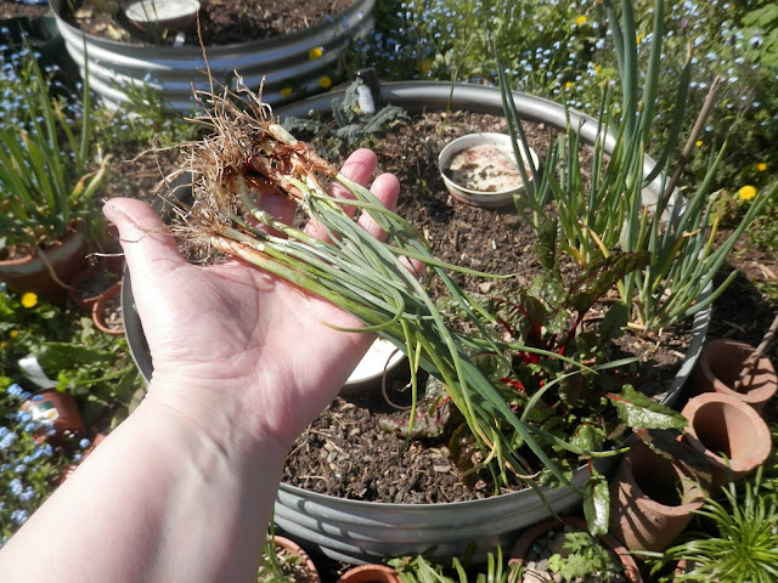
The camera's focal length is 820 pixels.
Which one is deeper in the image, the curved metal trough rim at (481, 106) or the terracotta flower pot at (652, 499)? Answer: the curved metal trough rim
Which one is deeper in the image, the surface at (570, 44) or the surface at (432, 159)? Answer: the surface at (570, 44)
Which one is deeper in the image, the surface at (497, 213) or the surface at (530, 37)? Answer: the surface at (530, 37)
